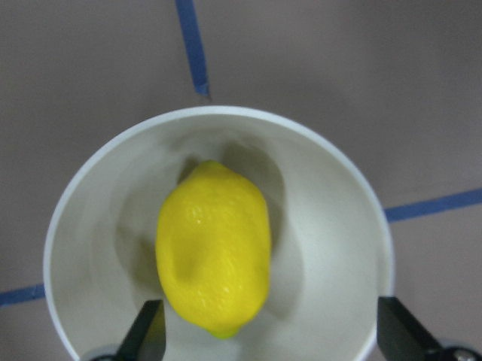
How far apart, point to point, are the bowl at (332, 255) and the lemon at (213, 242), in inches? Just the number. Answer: 2.9
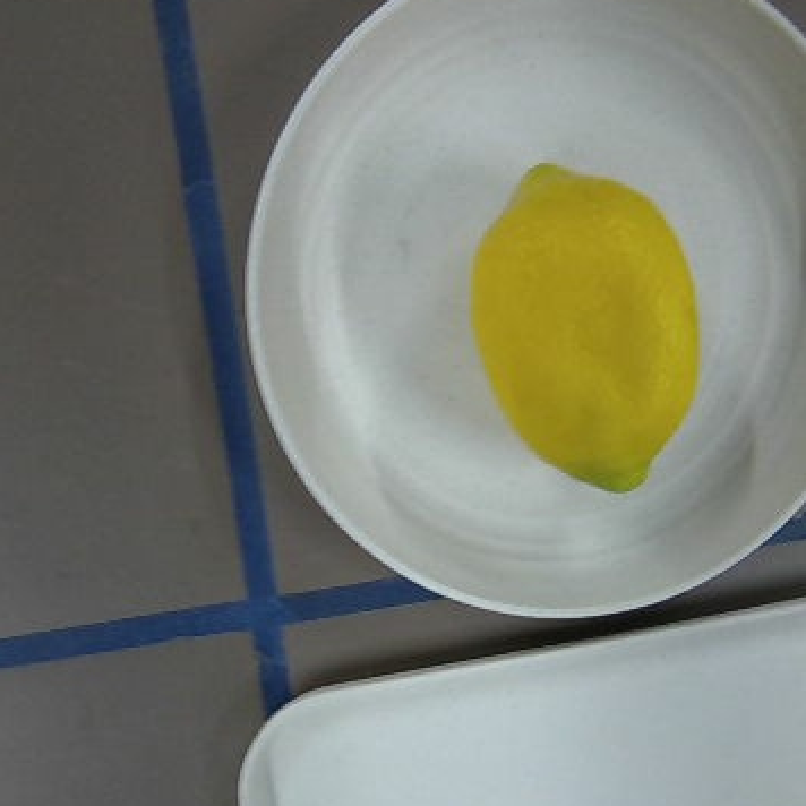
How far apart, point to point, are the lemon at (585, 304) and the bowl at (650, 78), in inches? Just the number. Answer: 3.8
